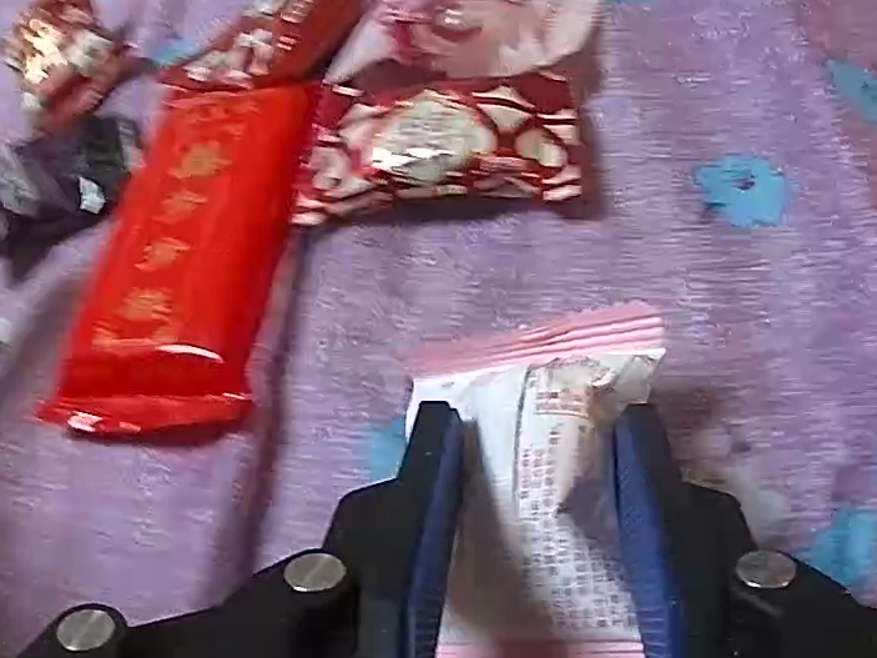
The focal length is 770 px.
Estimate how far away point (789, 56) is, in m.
0.193
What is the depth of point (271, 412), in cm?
15.4
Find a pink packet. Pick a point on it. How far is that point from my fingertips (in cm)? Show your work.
Where the fingertips would meet: at (535, 441), depth ≈ 12.9 cm
Pink packet: at (432, 24), depth ≈ 20.1 cm
Forward = object depth − fingertip depth = 20.1 − 12.9 = 7.2 cm
Right of the fingertips ≈ -2.7 cm
Down from the fingertips ≈ -9.1 cm
Total distance = √(forward² + right² + down²) = √(7.2² + (-2.7)² + (-9.1)²) = 11.9 cm
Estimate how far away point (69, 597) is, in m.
0.131
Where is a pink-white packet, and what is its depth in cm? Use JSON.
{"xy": [535, 622], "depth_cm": 10.3}
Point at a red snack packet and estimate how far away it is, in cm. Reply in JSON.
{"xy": [175, 301], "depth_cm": 16.3}
